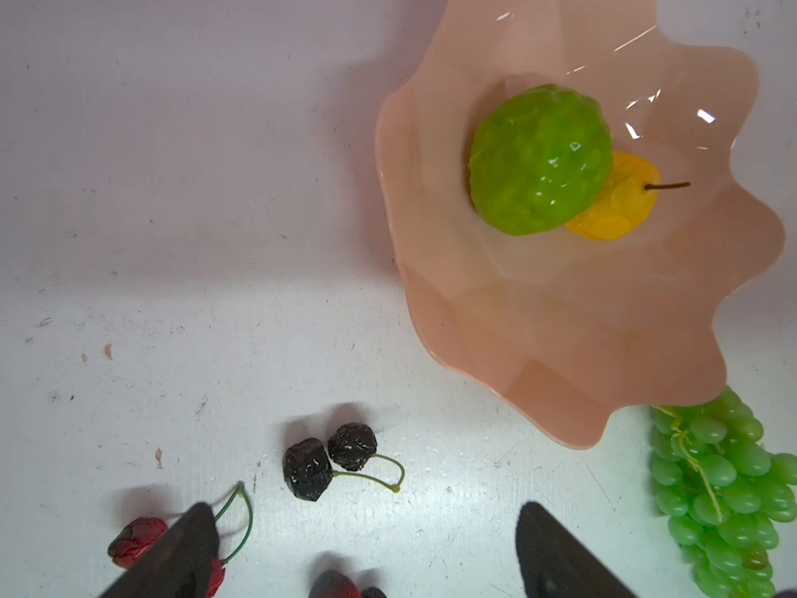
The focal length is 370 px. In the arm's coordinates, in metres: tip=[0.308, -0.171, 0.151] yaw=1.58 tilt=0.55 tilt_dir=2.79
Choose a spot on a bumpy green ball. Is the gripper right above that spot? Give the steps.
Bumpy green ball: at (542, 151)
Going straight down, the gripper lands at: (312, 415)
Offset right in the image ≈ 0.108 m
Offset up in the image ≈ 0.134 m
Image right, in the arm's axes = (cos(yaw), sin(yaw)) = (cos(1.58), sin(1.58)) = (-0.009, 1.000)
Image up, in the arm's axes = (-sin(yaw), cos(yaw)) = (-1.000, -0.009)
Move = offset right × image right + offset up × image up = 0.108 × (-0.009, 1.000) + 0.134 × (-1.000, -0.009) = (-0.135, 0.107) m
Target = tip + move = (0.308, -0.171) + (-0.135, 0.107) = (0.173, -0.064) m
Length of the move = √((-0.135)² + 0.107²) = 0.172 m
Lined up (within 0.02 m)? 0.172 ≥ 0.02, so no
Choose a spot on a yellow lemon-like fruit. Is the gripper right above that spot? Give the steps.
Yellow lemon-like fruit: at (622, 205)
Going straight down, the gripper lands at: (312, 415)
Offset right in the image ≈ 0.174 m
Offset up in the image ≈ 0.116 m
Image right, in the arm's axes = (cos(yaw), sin(yaw)) = (cos(1.58), sin(1.58)) = (-0.009, 1.000)
Image up, in the arm's axes = (-sin(yaw), cos(yaw)) = (-1.000, -0.009)
Move = offset right × image right + offset up × image up = 0.174 × (-0.009, 1.000) + 0.116 × (-1.000, -0.009) = (-0.118, 0.173) m
Target = tip + move = (0.308, -0.171) + (-0.118, 0.173) = (0.190, 0.002) m
Length of the move = √((-0.118)² + 0.173²) = 0.209 m
Lined up (within 0.02 m)? 0.209 ≥ 0.02, so no
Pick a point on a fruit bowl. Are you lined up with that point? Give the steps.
Fruit bowl: at (575, 321)
Going straight down, the gripper lands at: (312, 415)
Offset right in the image ≈ 0.176 m
Offset up in the image ≈ 0.055 m
Image right, in the arm's axes = (cos(yaw), sin(yaw)) = (cos(1.58), sin(1.58)) = (-0.009, 1.000)
Image up, in the arm's axes = (-sin(yaw), cos(yaw)) = (-1.000, -0.009)
Move = offset right × image right + offset up × image up = 0.176 × (-0.009, 1.000) + 0.055 × (-1.000, -0.009) = (-0.057, 0.176) m
Target = tip + move = (0.308, -0.171) + (-0.057, 0.176) = (0.251, 0.005) m
Length of the move = √((-0.057)² + 0.176²) = 0.185 m
Lined up (within 0.02 m)? 0.185 ≥ 0.02, so no
